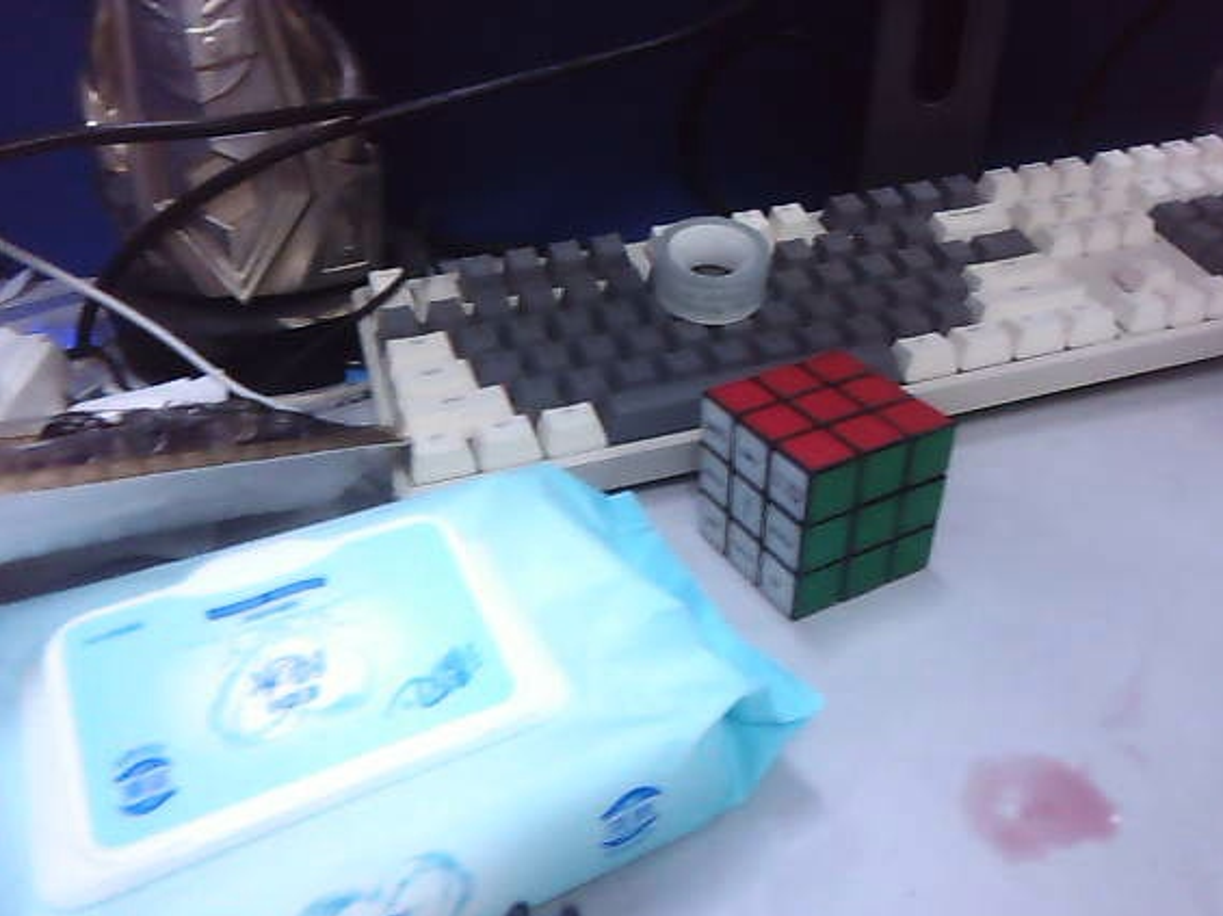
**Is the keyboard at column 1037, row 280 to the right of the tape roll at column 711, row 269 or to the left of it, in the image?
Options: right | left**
right

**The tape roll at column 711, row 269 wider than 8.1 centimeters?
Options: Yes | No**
No

